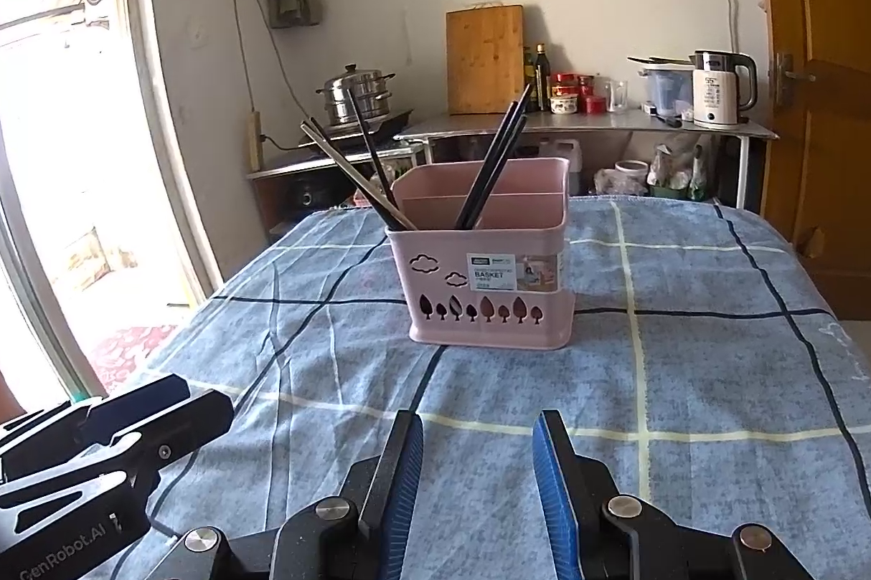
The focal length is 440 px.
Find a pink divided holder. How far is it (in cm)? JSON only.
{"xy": [519, 306], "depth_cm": 36.5}
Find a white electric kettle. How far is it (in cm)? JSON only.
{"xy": [718, 105], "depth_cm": 103.7}
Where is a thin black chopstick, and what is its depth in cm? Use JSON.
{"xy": [383, 180], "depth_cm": 36.3}
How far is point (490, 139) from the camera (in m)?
1.573
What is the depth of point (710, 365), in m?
0.316
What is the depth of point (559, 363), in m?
0.353
